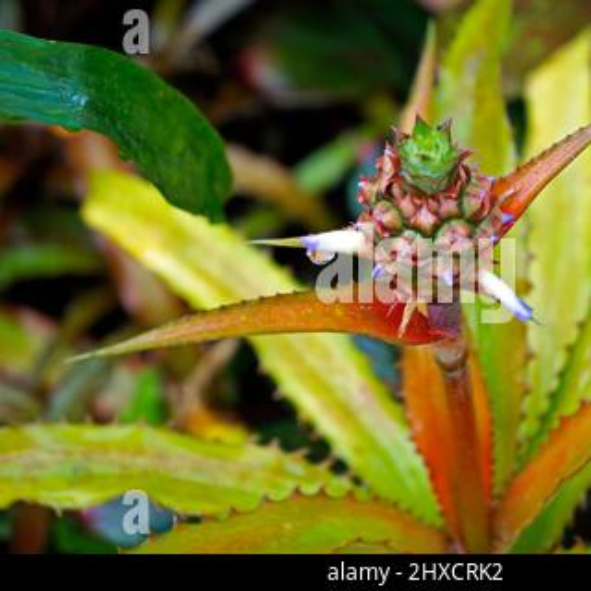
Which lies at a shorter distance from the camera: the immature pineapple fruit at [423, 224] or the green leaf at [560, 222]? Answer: the immature pineapple fruit
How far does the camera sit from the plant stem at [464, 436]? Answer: 58.1 centimeters
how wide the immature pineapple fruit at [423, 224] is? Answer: 4.8 centimeters
